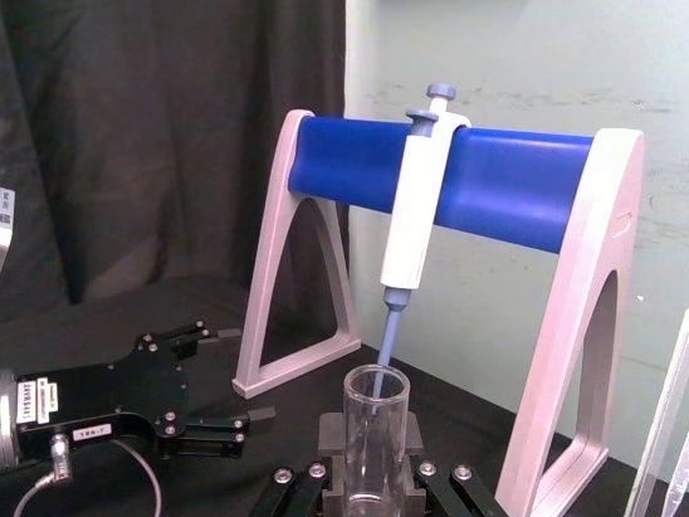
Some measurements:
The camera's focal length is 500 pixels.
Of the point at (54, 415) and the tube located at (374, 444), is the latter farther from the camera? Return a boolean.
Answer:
False
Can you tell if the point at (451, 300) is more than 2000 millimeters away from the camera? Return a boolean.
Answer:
False
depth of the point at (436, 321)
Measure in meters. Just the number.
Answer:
0.891
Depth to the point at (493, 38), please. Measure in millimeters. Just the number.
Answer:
696
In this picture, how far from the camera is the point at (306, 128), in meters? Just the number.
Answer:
0.445
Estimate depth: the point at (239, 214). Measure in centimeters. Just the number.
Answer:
79.9
